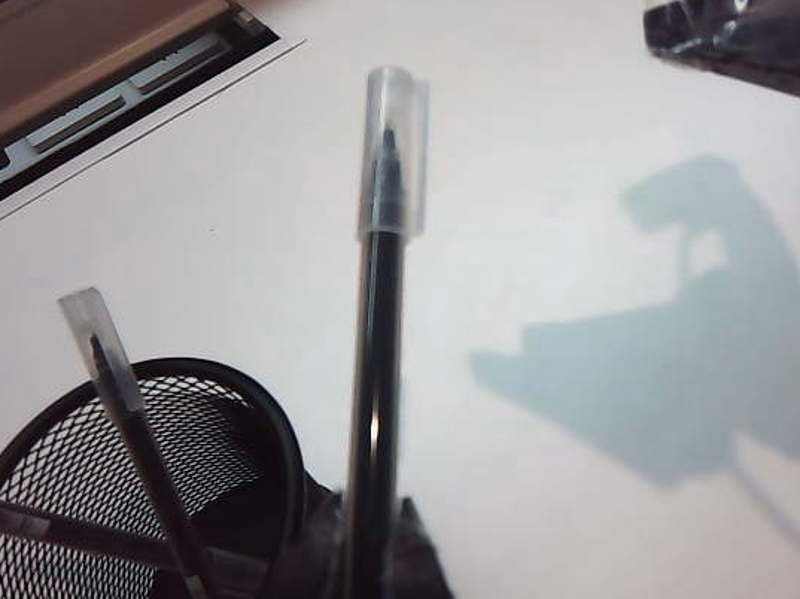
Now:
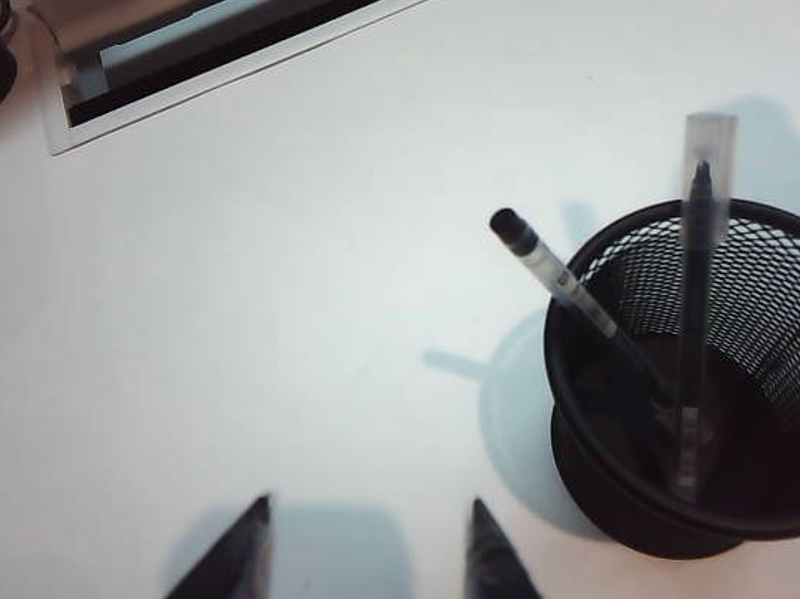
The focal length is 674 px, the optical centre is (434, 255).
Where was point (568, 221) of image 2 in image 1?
hidden
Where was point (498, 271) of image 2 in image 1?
hidden
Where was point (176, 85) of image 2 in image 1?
out of view
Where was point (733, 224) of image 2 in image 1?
[170, 383]
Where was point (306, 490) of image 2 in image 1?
out of view
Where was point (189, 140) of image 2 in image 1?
out of view
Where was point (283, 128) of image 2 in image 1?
out of view
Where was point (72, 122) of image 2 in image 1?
out of view
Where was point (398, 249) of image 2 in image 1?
hidden
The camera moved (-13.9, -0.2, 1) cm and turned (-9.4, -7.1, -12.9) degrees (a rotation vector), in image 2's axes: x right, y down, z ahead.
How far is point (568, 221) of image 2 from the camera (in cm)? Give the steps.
In image 1: hidden, so can't triangulate
Estimated depth ≈ 30.8 cm
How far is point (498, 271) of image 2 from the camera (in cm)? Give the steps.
In image 1: hidden, so can't triangulate
Estimated depth ≈ 30.0 cm
